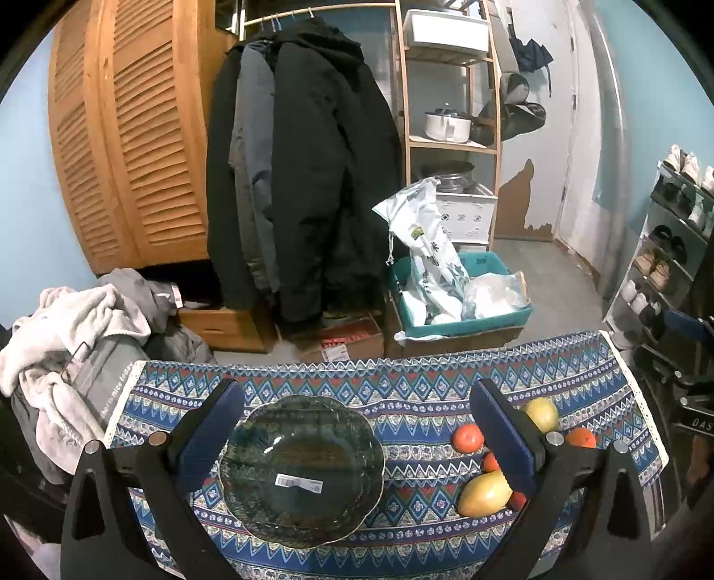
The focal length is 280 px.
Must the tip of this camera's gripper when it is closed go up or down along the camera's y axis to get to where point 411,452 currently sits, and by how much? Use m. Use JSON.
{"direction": "down", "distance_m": 0.188}

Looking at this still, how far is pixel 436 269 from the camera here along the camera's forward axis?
0.633m

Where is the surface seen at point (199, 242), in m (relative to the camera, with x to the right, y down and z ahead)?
(-0.451, -0.170, 0.691)

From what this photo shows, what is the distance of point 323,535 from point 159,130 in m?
0.920

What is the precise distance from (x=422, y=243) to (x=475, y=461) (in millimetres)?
454

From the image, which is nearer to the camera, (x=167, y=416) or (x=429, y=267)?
(x=167, y=416)

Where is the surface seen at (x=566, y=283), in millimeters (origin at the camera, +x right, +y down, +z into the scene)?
(1258, -106, 1269)

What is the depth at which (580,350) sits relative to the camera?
1.487 feet

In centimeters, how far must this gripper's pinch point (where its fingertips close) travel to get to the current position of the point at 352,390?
35.4

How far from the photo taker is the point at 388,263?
618 mm

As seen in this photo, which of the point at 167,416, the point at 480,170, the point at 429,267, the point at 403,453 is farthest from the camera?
the point at 480,170

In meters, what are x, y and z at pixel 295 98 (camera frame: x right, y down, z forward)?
(-0.123, -0.414, 0.440)

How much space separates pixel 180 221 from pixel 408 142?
688mm

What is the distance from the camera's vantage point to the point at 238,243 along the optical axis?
60.9cm

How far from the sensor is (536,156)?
127.2cm

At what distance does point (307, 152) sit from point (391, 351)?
57.7 centimetres

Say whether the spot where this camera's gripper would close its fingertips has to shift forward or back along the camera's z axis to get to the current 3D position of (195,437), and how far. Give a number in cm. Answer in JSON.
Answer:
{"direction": "back", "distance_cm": 6.3}

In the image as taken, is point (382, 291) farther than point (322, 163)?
Yes

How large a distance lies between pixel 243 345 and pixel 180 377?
49.1 centimetres

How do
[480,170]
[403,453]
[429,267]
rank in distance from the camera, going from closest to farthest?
[403,453] → [429,267] → [480,170]

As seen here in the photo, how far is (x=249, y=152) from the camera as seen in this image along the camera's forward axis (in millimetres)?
485

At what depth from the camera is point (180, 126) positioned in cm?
47.4

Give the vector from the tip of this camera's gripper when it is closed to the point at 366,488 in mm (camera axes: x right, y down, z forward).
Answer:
(15, 219, 178)

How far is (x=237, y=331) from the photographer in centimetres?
91.0

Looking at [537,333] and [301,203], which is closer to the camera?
[301,203]

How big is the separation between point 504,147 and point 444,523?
1759 mm

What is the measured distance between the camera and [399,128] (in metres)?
0.832
